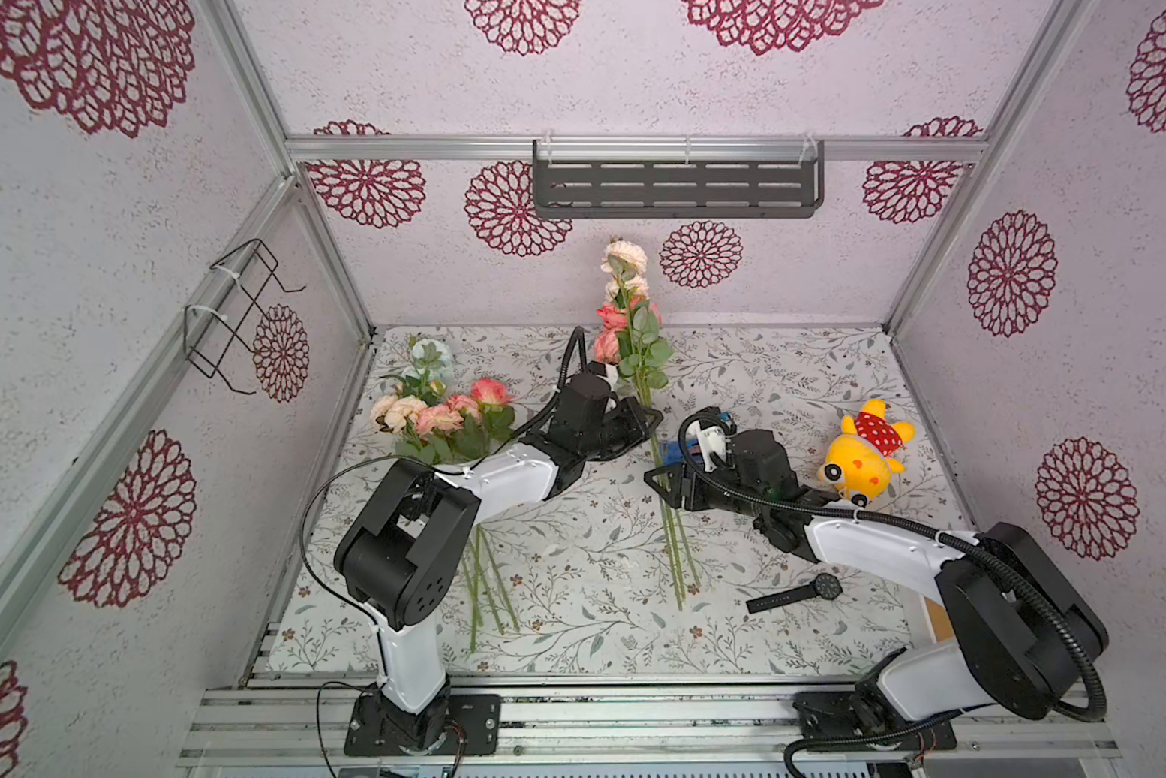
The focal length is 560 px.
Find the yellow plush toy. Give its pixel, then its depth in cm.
(860, 462), 93.3 cm
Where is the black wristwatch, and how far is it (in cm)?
(827, 586), 87.3 cm
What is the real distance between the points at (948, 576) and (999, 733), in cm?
49.5
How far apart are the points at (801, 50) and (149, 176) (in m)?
0.907
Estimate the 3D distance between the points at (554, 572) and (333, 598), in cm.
34.6
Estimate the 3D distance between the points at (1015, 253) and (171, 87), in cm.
126.7
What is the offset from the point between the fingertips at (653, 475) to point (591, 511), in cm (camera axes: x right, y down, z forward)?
-9.9, 7.7, 9.5
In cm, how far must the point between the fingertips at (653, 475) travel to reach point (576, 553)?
18.9
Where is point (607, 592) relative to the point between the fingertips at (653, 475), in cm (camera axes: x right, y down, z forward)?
-7.2, 18.2, 0.4
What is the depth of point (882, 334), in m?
1.236
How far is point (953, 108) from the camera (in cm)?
91.6
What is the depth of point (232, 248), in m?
0.823
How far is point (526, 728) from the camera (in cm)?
76.4
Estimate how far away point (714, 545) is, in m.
0.921
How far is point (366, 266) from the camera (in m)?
1.151
